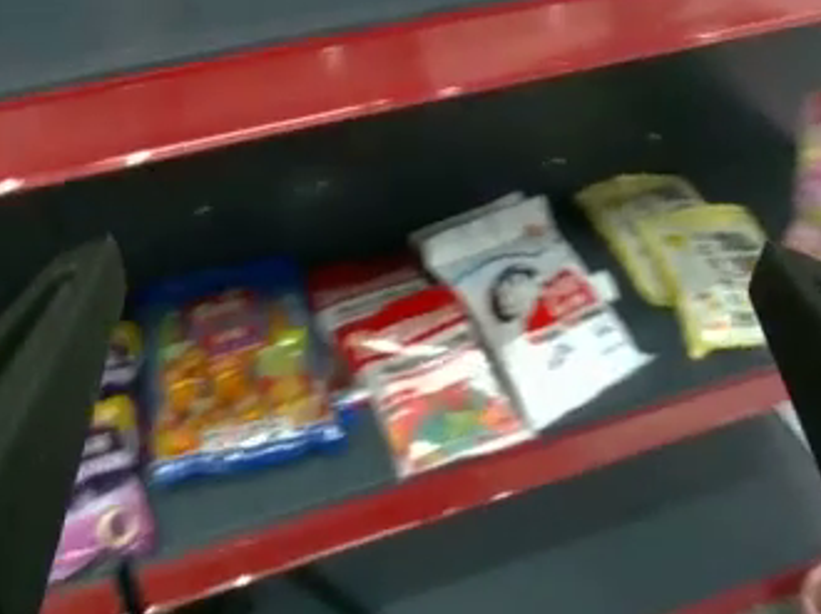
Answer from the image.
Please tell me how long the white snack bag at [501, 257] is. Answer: 19.9 cm end to end.
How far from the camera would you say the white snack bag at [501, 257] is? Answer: Close to 76.3 cm.
